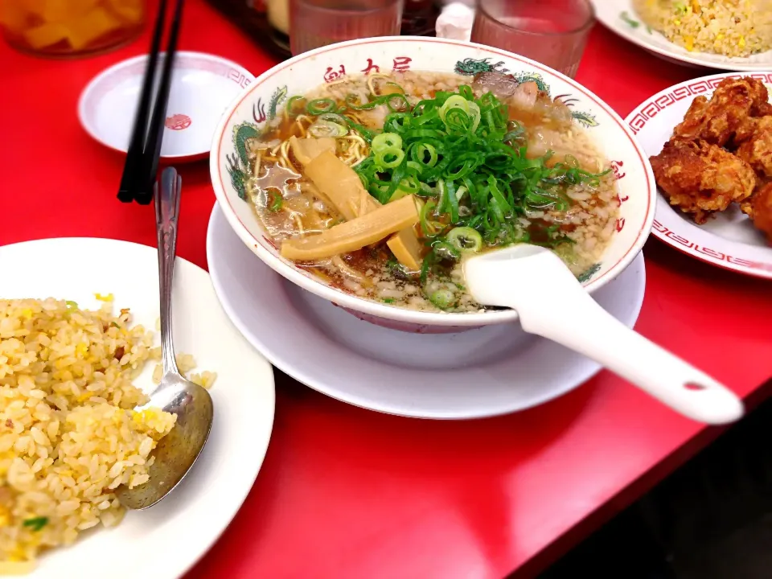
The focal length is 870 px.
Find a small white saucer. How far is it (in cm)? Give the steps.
Pixel: (393, 352)
Endpoints: (223, 307), (593, 375)
Apparent size = √((593 − 223)² + (375 − 307)²) = 376 px
Real size ≈ 17.2 cm
Distance = focal length × real size / apparent size = 870 × 17.2 / 376 = 39.8 cm
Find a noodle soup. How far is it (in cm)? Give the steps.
Pixel: (428, 181)
Endpoints: (248, 184), (614, 181)
Apparent size = √((614 − 248)² + (184 − 181)²) = 366 px
Real size ≈ 17.8 cm
Distance = focal length × real size / apparent size = 870 × 17.8 / 366 = 42.3 cm
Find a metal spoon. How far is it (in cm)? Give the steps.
Pixel: (170, 382)
Endpoints: (158, 500), (170, 167)
Apparent size = √((170 − 158)² + (500 − 167)²) = 333 px
Real size ≈ 14.1 cm
Distance = focal length × real size / apparent size = 870 × 14.1 / 333 = 36.8 cm
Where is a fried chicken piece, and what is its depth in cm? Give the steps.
Pixel: (701, 177)
Endpoints: (649, 160), (753, 190)
Apparent size = √((753 − 649)² + (190 − 160)²) = 108 px
Real size ≈ 6.1 cm
Distance = focal length × real size / apparent size = 870 × 6.1 / 108 = 49.1 cm
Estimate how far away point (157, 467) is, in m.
0.354
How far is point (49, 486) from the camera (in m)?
0.335
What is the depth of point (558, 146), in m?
0.461
